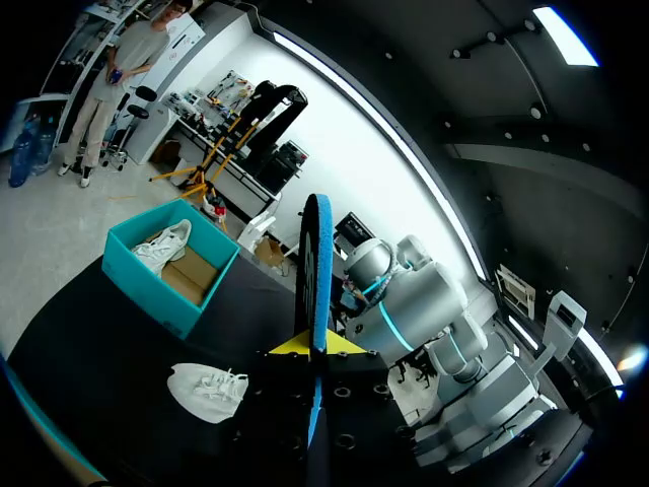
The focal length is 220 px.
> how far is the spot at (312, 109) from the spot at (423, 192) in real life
It comes to 2217 mm.
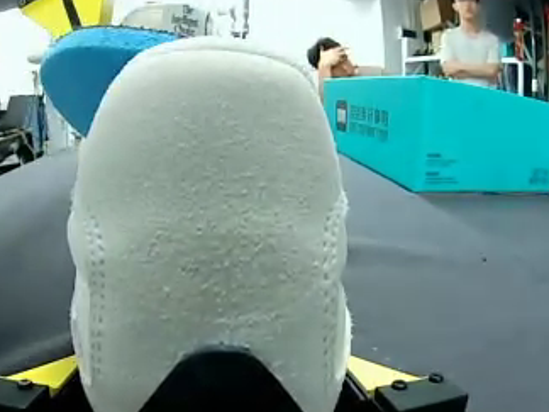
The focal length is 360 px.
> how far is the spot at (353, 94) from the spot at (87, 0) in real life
It comes to 511 mm.
